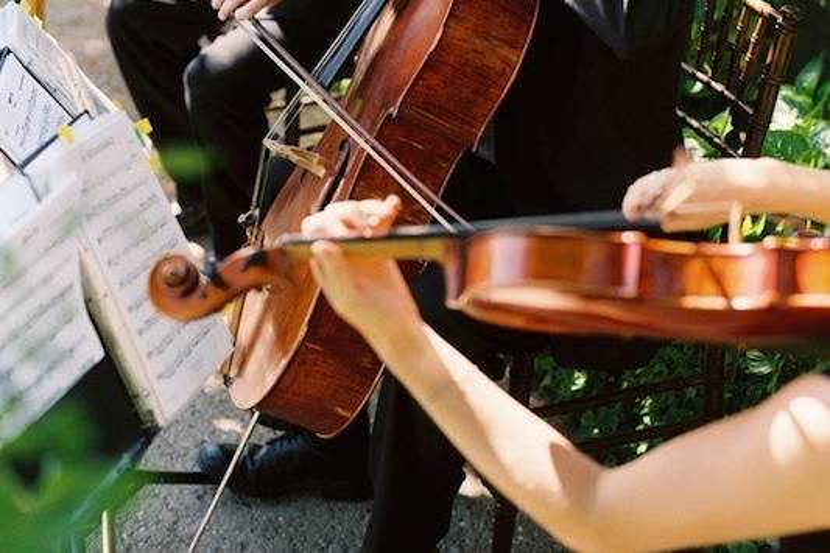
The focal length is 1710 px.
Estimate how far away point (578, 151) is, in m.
1.93
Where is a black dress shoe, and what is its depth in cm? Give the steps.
Position in the image: (288, 469)
Edge pixels: (198, 460), (368, 477)
Size in the image = sqrt((368 - 198)^2 + (477 - 460)^2) = 171 px
Physical size: about 22.9 cm
Depth = focal length * physical size / size in the image = 1710 * 22.9 / 171 = 229.0 cm
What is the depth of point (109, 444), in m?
1.71
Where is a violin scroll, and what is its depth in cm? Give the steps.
Position in the image: (215, 282)
Edge pixels: (150, 296), (285, 264)
Size in the image = sqrt((285 - 150)^2 + (296 - 264)^2) = 139 px
Physical size: about 12.5 cm
Depth = focal length * physical size / size in the image = 1710 * 12.5 / 139 = 153.8 cm
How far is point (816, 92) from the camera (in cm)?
253.5
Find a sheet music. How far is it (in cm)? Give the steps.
Position in the image: (133, 254)
Edge pixels: (95, 120), (189, 398)
Size in the image = sqrt((189 - 95)^2 + (398 - 120)^2) = 293 px
Physical size: about 28.7 cm
Depth = focal length * physical size / size in the image = 1710 * 28.7 / 293 = 167.5 cm
